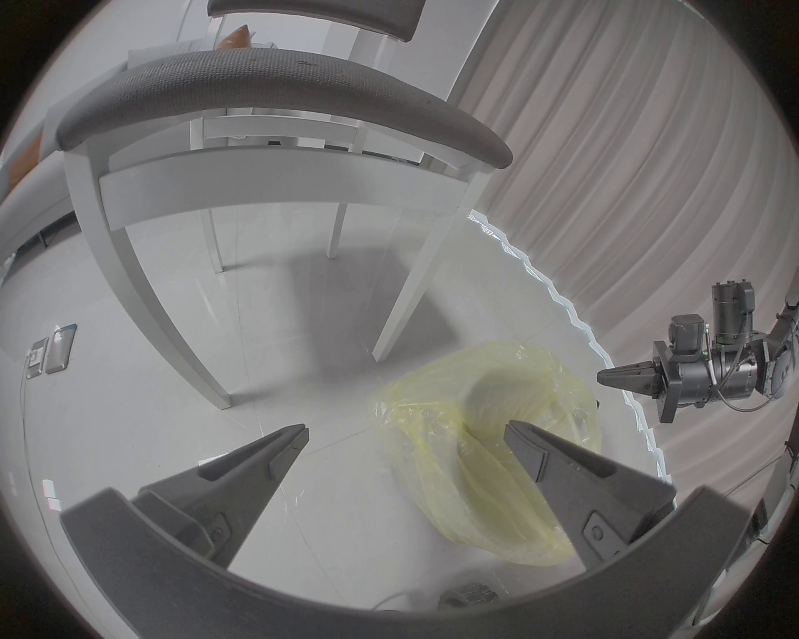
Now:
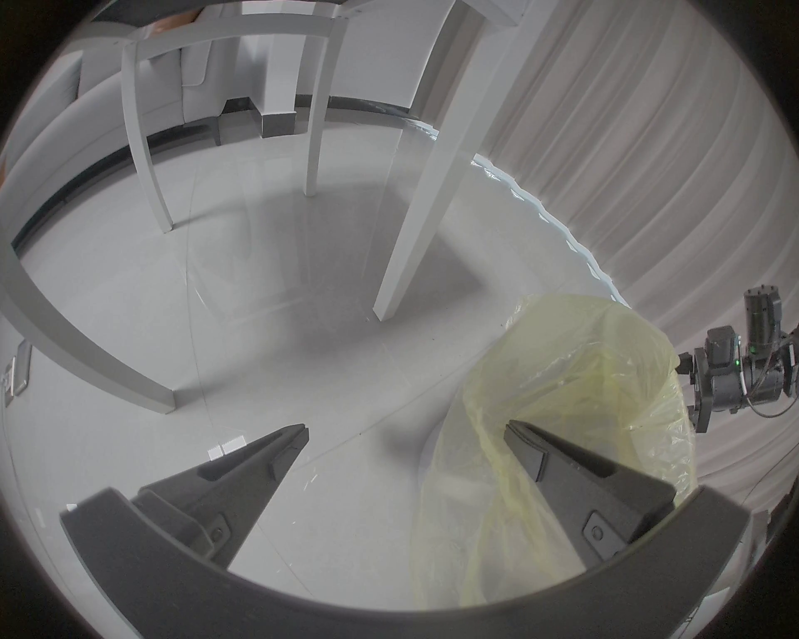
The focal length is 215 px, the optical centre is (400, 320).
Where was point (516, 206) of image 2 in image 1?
[505, 262]
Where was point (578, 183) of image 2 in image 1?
[561, 240]
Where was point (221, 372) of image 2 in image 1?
[266, 386]
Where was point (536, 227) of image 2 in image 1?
[519, 282]
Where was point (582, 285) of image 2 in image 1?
[556, 334]
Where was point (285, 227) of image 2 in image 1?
[312, 284]
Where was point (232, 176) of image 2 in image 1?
[268, 229]
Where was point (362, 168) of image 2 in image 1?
[372, 230]
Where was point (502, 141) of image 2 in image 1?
[498, 199]
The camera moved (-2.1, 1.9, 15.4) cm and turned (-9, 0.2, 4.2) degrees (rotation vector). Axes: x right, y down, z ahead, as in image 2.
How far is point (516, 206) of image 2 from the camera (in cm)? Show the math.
Same point in image 1: (505, 262)
Lens distortion: too large to triangulate
Depth ≈ 90.3 cm
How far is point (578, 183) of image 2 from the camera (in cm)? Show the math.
Same point in image 1: (561, 240)
Lens distortion: too large to triangulate
Depth ≈ 77.8 cm
